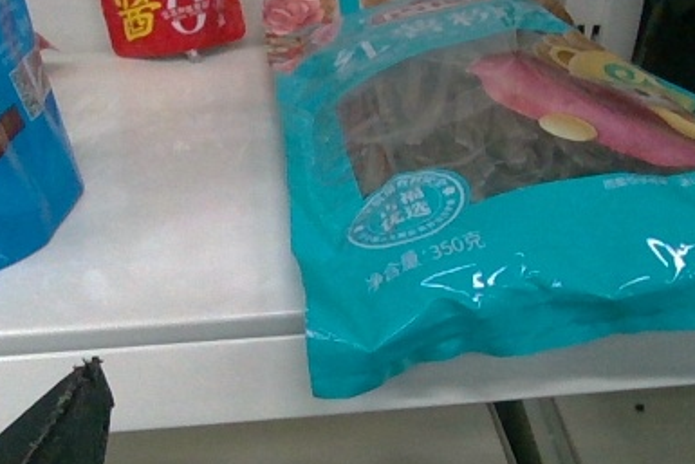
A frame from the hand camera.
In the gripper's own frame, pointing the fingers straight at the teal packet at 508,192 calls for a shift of 4.8cm to the right and 4.1cm down.
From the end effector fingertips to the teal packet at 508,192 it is 15.3cm.
